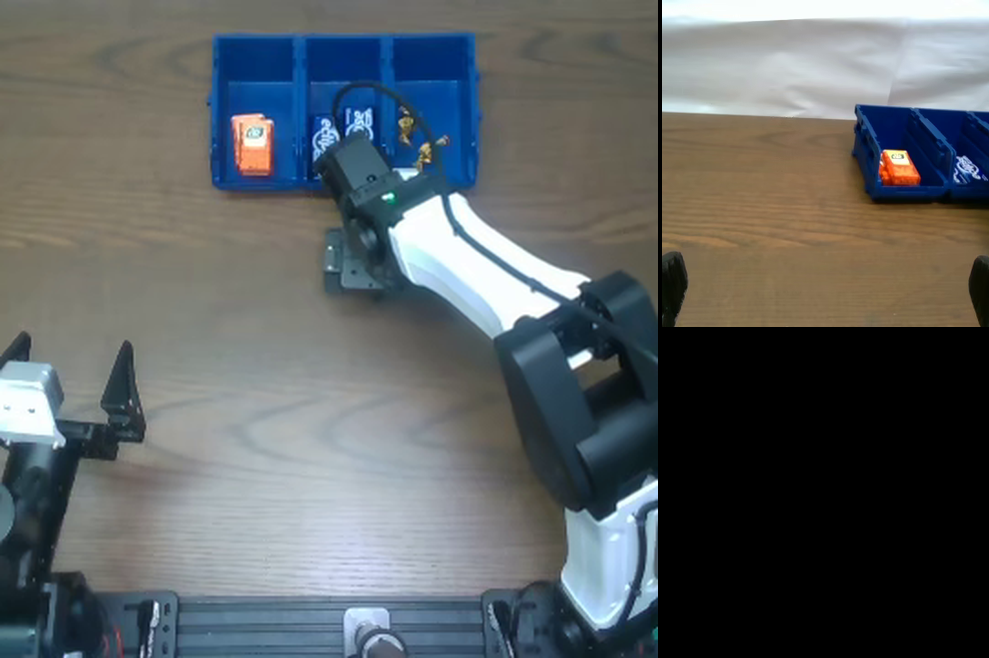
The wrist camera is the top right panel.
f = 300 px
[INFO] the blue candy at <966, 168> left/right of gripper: right
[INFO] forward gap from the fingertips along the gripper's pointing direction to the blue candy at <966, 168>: 32.7 cm
